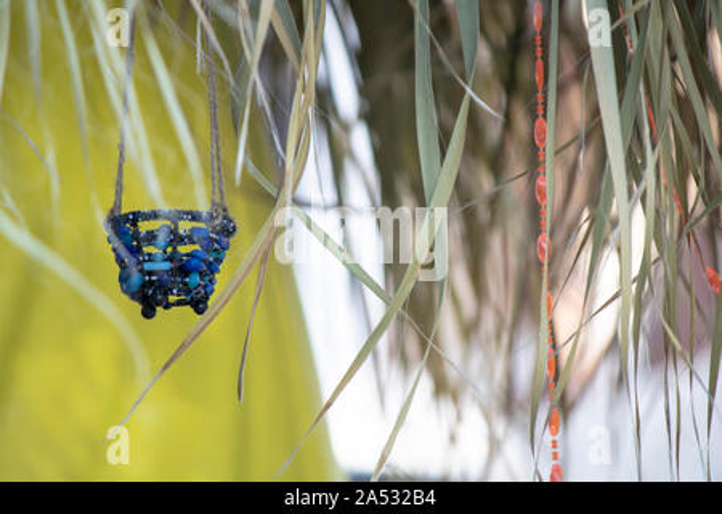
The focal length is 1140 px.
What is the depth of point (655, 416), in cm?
102.8
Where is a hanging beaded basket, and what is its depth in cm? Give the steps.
Location: (167, 233)
Edges: (167, 307), (206, 5)
Apparent size = sqrt((206 - 167)^2 + (307 - 5)^2) = 305 px
Real size: about 19.0 cm
Distance from the camera = focal length * real size / apparent size = 1140 * 19.0 / 305 = 71.0 cm
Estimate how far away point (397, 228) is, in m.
1.010
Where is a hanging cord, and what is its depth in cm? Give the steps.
Location: (124, 119)
Edges: (116, 214), (133, 10)
Apparent size = sqrt((133 - 116)^2 + (214 - 10)^2) = 205 px
Real size: about 13.0 cm
Distance from the camera = focal length * real size / apparent size = 1140 * 13.0 / 205 = 72.3 cm
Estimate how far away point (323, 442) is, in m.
1.045
